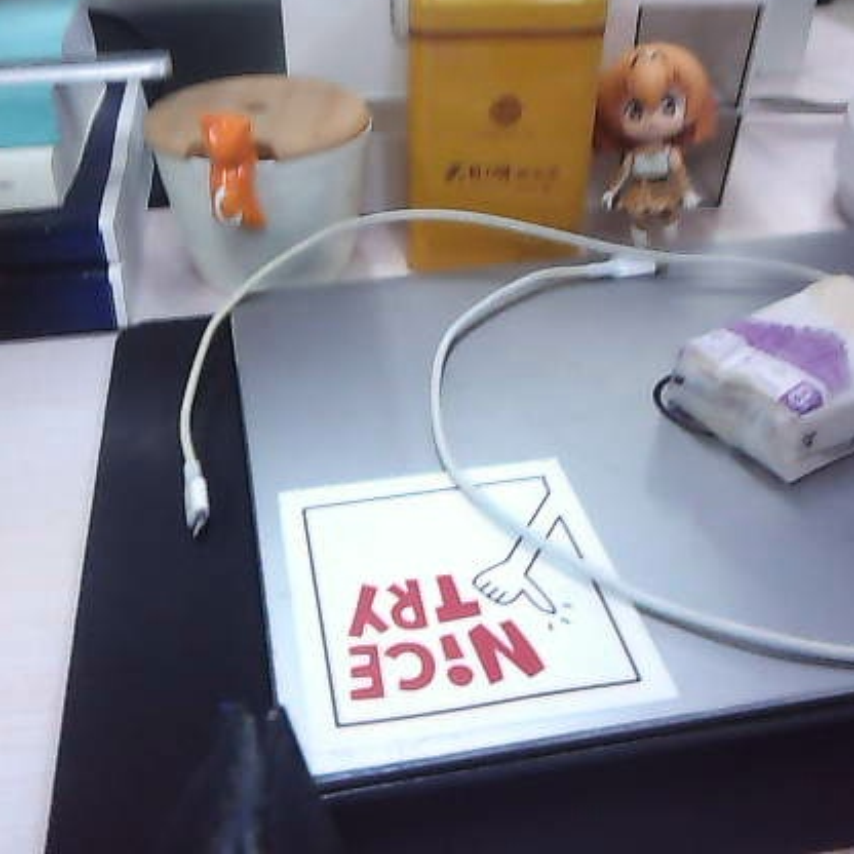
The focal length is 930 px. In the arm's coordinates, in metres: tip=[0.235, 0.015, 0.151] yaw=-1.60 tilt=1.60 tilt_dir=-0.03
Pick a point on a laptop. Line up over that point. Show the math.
Laptop: pixel (752, 547)
Where the gripper would land: below the image
Error right in the image ≈ 0.116 m
Error up in the image ≈ 0.143 m
Image right, in the arm's axes = (cos(yaw), sin(yaw)) = (cos(-1.60), sin(-1.60)) = (-0.029, -1.000)
Image up, in the arm's axes = (-sin(yaw), cos(yaw)) = (1.000, -0.029)
Move = error right * image right + error up * image up = 0.116 * (-0.029, -1.000) + 0.143 * (1.000, -0.029) = (0.140, -0.120) m
Target = tip + move = (0.235, 0.015) + (0.140, -0.120) = (0.375, -0.105) m
Distance to move = sqrt(0.140^2 + (-0.120)^2) = 0.184 m
Lined up already (within 0.02 m)? 0.184 >= 0.02, so no
